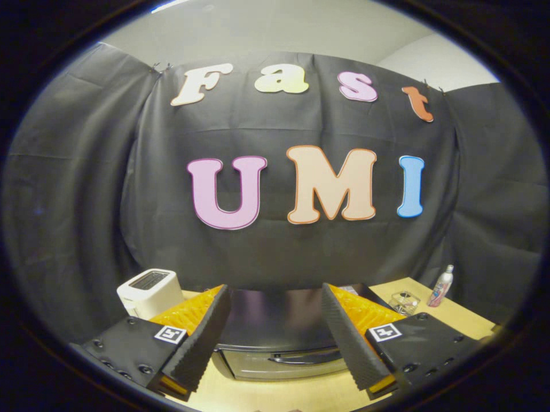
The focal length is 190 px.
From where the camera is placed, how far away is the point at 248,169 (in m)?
0.638

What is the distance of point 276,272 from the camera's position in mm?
662

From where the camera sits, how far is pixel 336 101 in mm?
626

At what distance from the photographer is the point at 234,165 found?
63.7 centimetres

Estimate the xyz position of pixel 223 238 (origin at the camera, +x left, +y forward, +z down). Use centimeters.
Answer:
(18.6, 65.4, 13.3)

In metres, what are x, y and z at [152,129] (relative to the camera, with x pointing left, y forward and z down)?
(0.523, 0.614, -0.382)

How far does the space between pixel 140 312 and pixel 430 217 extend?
3.849ft

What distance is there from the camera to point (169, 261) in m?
0.654

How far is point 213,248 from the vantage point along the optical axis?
25.81 inches

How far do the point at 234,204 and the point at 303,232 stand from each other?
272 mm

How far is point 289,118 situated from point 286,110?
0.144 ft

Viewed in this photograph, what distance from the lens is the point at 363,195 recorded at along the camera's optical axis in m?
0.647

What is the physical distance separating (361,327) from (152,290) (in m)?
0.501

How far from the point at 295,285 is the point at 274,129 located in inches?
26.84

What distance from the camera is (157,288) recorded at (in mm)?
383

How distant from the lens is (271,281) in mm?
664

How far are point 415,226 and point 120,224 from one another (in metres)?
1.316

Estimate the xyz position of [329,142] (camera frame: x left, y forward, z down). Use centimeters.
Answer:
(-19.9, 63.5, -26.9)
